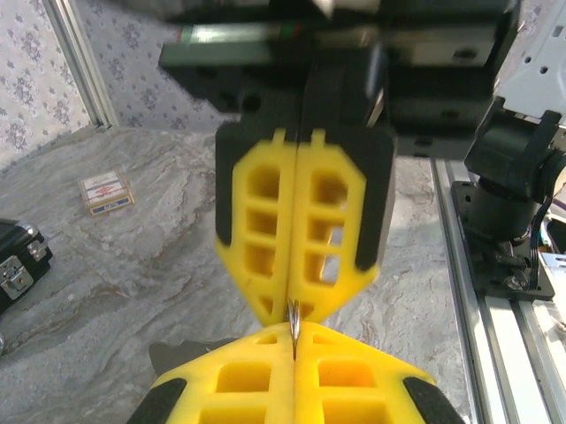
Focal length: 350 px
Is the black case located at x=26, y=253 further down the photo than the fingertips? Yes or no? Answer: No
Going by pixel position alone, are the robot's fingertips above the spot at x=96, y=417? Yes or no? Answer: Yes
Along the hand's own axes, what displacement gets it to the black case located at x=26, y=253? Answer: 276 millimeters left, 121 millimeters down and 232 millimeters forward
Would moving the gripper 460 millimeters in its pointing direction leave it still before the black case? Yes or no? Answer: No
